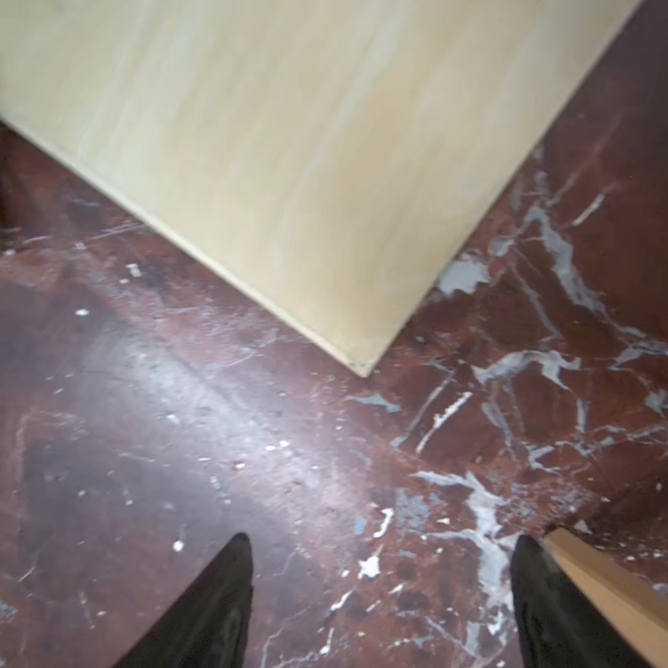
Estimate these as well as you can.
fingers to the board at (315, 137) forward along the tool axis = 0.072 m.
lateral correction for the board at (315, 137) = Left.
